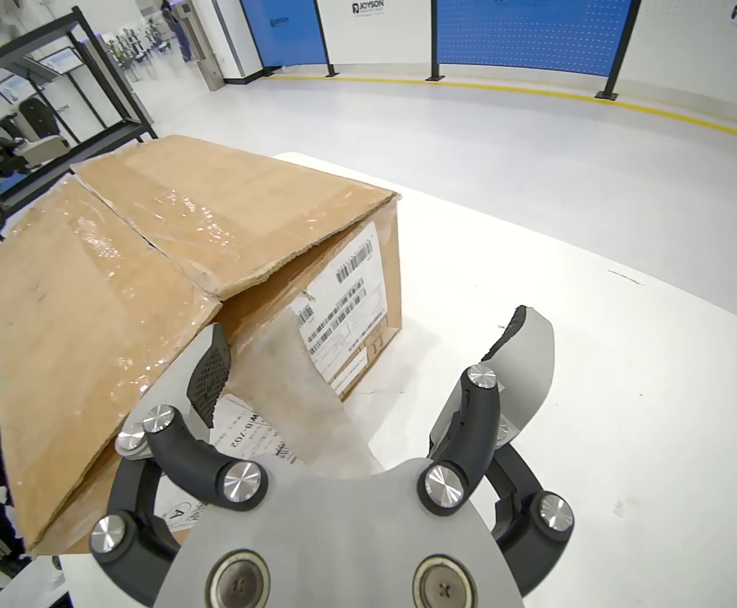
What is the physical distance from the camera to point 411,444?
22.8 cm

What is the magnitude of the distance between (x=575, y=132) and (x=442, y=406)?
7.357ft

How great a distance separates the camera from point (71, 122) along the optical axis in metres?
2.946

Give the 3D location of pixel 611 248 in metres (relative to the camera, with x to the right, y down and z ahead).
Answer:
(1.096, -0.206, 1.066)

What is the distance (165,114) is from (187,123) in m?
0.795

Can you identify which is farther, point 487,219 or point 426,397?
point 487,219

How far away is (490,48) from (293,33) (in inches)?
96.07

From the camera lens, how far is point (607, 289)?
0.272 meters

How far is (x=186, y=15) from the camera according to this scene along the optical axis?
327.9 centimetres

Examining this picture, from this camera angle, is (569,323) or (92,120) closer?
(569,323)

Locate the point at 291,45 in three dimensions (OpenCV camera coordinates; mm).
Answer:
(-734, -3210, 3350)

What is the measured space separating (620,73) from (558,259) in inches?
105.99

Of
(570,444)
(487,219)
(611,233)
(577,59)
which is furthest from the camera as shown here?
(577,59)

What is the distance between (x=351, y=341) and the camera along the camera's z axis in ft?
0.706

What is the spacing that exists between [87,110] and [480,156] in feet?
14.080

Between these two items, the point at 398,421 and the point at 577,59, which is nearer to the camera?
the point at 398,421

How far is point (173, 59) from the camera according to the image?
381.6 centimetres

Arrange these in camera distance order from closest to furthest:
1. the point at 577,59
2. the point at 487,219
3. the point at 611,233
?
1. the point at 487,219
2. the point at 611,233
3. the point at 577,59

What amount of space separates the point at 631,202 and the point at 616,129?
2.605ft

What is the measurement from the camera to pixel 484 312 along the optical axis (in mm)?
286

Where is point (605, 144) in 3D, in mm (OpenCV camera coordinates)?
(1531, -913, 1488)

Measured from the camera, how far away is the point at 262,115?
2.817 m

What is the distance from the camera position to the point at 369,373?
0.272 m
